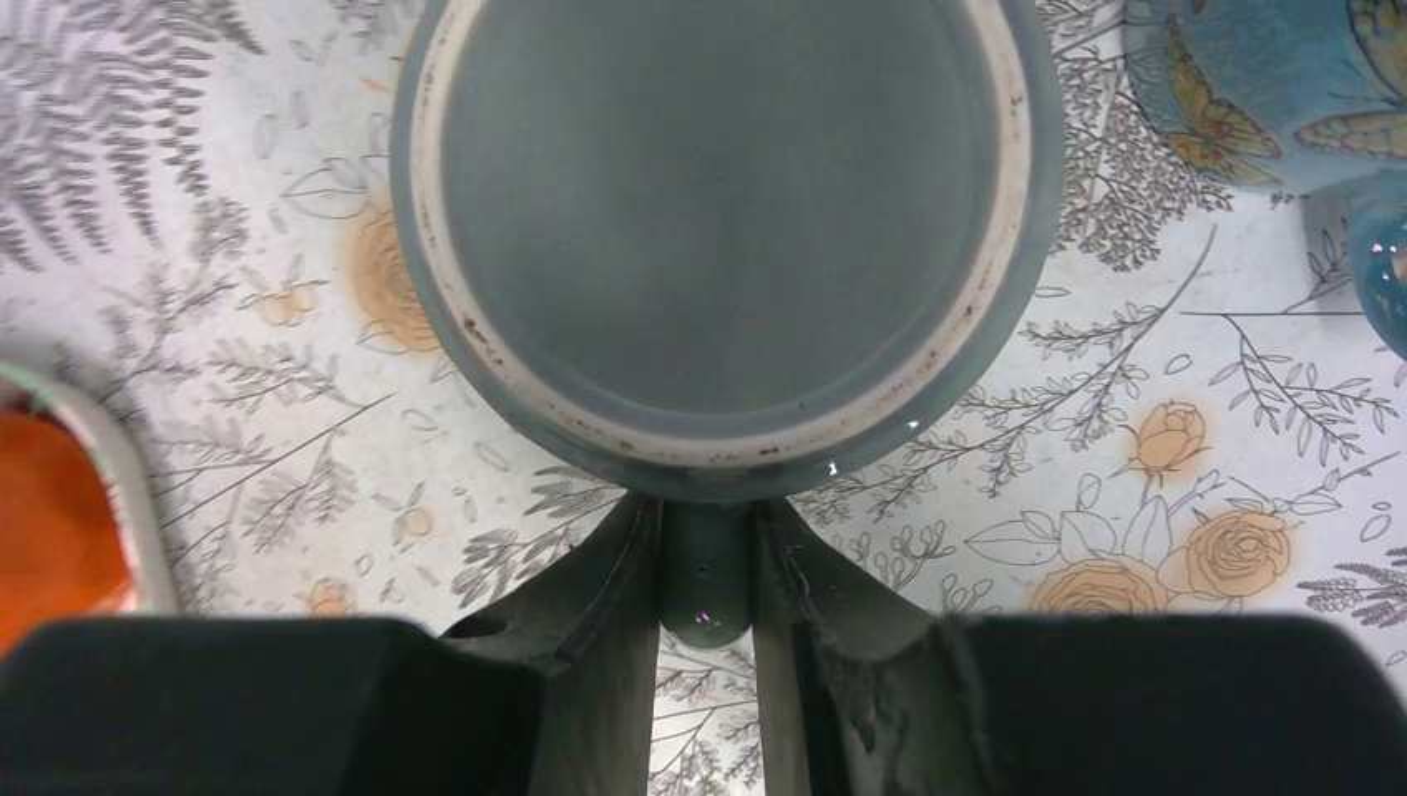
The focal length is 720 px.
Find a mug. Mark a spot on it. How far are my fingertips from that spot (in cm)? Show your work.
Where the fingertips would meet: pixel (706, 494), depth ≈ 14.9 cm
Mug: pixel (725, 189), depth ≈ 10.8 cm
Ahead = object depth − fingertip depth = 10.8 − 14.9 = -4.1 cm
Right of the fingertips ≈ 0.3 cm
Down from the fingertips ≈ -5.1 cm
Total distance = √(ahead² + right² + down²) = √((-4.1)² + 0.3² + (-5.1)²) = 6.6 cm
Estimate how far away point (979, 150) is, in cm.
10.0
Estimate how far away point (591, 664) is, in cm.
7.2
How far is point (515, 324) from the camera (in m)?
0.113
